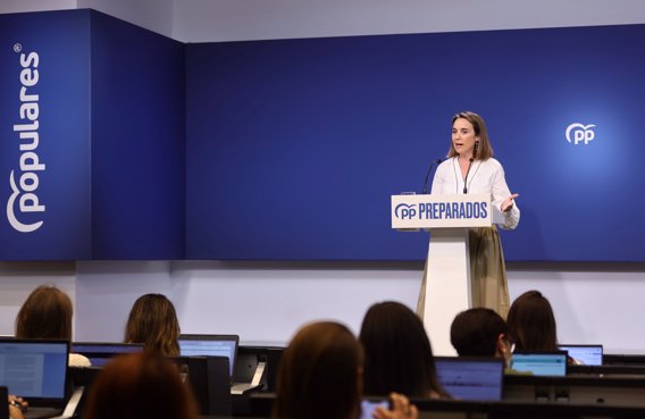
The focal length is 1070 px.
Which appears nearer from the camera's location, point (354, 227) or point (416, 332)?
point (416, 332)

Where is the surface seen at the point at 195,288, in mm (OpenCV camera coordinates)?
(-1103, 692, 9268)

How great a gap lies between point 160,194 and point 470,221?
366 cm

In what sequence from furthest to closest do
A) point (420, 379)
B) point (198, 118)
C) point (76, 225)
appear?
point (198, 118) > point (76, 225) > point (420, 379)

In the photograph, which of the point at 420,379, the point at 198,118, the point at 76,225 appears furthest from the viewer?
the point at 198,118

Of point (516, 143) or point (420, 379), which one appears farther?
point (516, 143)

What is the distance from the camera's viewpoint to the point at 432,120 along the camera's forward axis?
8.40 m

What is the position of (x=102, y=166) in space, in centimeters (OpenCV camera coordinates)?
(-160, -31, 774)

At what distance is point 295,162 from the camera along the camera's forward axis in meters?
8.69

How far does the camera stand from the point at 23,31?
774 cm

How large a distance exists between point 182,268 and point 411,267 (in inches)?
81.2

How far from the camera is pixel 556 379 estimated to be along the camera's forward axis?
3.22 metres

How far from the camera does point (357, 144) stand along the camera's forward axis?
8565 mm

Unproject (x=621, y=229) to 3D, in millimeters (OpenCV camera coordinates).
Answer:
(2240, 153, 8015)

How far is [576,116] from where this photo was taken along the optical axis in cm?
818

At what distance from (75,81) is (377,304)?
523cm

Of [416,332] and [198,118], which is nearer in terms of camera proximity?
[416,332]

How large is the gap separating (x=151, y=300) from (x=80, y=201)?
2.74m

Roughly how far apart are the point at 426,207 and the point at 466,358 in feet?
8.16

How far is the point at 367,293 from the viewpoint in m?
8.80

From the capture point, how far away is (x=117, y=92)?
26.2ft

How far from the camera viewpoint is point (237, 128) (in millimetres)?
8834

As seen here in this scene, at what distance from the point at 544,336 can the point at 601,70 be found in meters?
4.34
